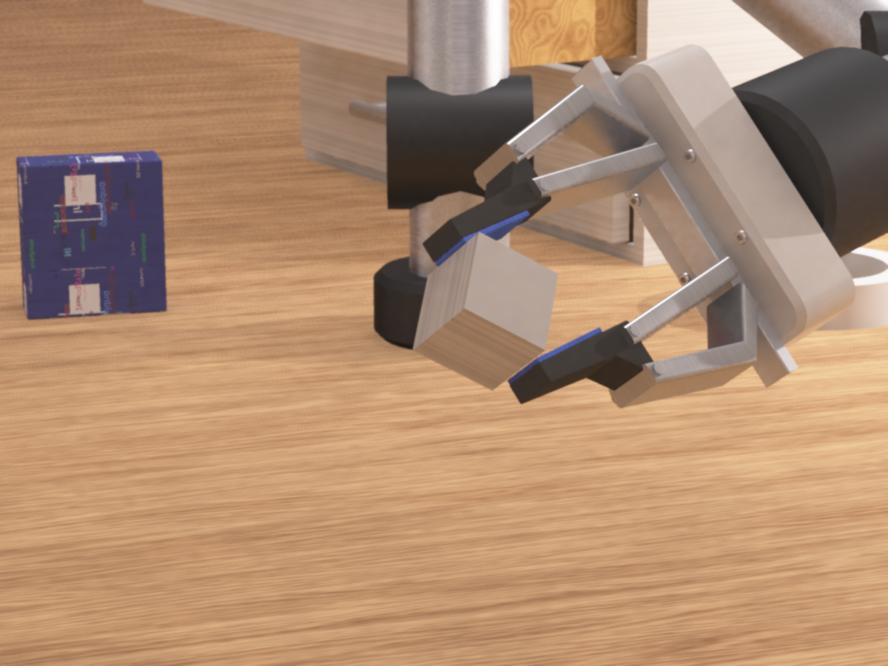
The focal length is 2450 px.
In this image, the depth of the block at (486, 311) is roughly 0.8 m.
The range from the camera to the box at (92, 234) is 1.3 m.
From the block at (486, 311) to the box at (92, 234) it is 0.6 m.
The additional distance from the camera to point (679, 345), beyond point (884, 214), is 0.4 m.
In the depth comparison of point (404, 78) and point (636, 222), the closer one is point (404, 78).
